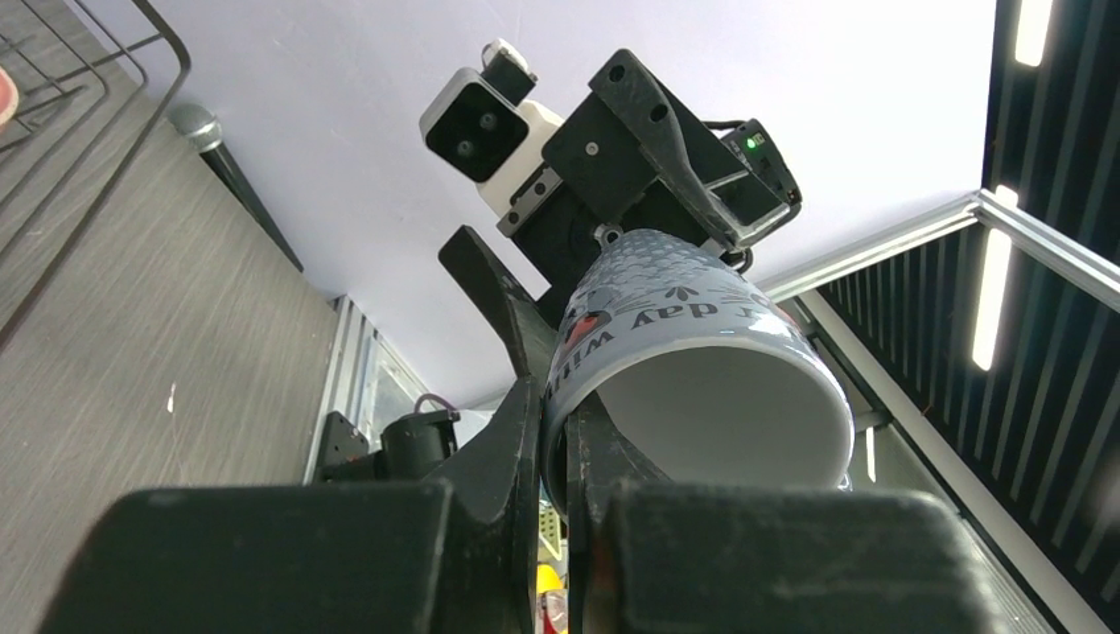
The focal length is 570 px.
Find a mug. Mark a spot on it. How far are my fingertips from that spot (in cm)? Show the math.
Where the fingertips would meet: pixel (547, 389), depth ≈ 14.9 cm
Mug: pixel (709, 377), depth ≈ 15.4 cm
Forward = object depth - fingertip depth = 15.4 - 14.9 = 0.5 cm
Right of the fingertips ≈ 4.4 cm
Down from the fingertips ≈ -0.3 cm
Straight-line distance = sqrt(forward^2 + right^2 + down^2) = sqrt(0.5^2 + 4.4^2 + (-0.3)^2) = 4.4 cm
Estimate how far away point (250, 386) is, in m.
0.542
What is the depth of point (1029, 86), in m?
2.095
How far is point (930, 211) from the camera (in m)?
0.886
